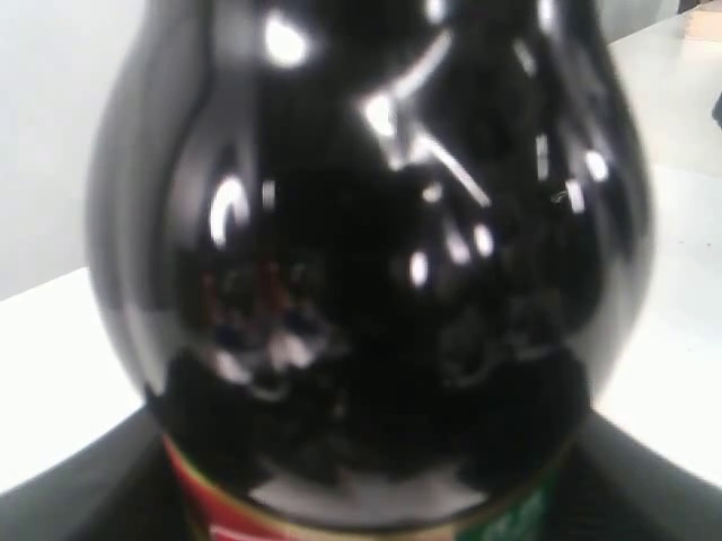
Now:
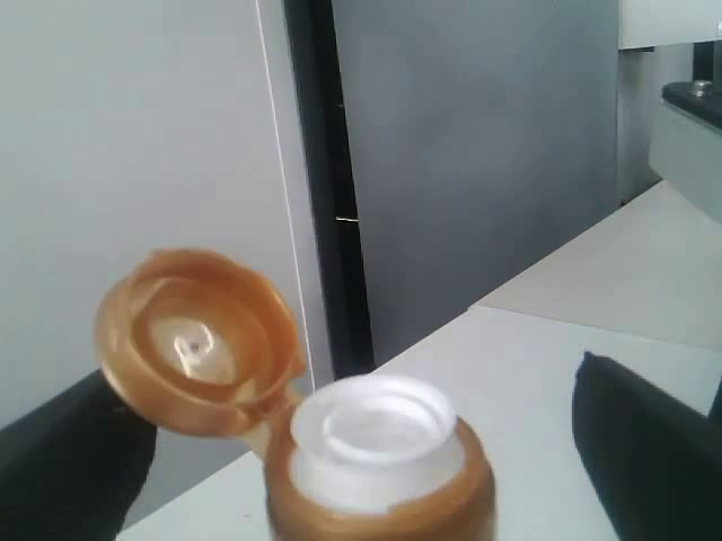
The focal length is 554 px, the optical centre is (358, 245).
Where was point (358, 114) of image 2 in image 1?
out of view
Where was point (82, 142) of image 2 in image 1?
out of view
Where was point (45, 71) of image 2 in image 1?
out of view
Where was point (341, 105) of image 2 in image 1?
out of view
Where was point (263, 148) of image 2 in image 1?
out of view
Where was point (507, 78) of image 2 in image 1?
out of view
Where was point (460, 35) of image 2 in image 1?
out of view
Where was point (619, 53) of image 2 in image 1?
out of view
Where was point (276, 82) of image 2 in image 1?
out of view
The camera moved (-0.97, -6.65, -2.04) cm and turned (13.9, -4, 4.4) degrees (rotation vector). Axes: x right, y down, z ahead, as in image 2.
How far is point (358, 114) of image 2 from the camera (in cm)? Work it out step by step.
Same point in image 1: out of view, so can't triangulate
Depth ≈ 110.7 cm
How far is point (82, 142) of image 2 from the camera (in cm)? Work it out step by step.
Same point in image 1: out of view, so can't triangulate
Depth ≈ 79.1 cm
